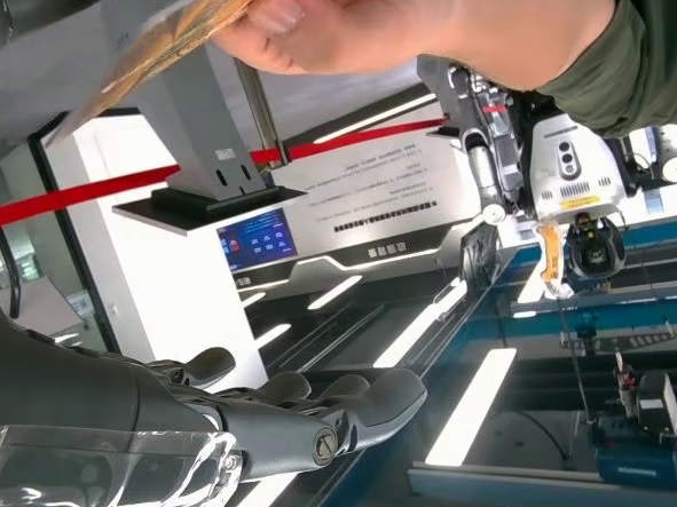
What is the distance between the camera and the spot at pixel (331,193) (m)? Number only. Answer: 6.76
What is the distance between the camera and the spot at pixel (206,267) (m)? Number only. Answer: 3.70
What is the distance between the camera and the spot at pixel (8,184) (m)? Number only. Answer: 3.66
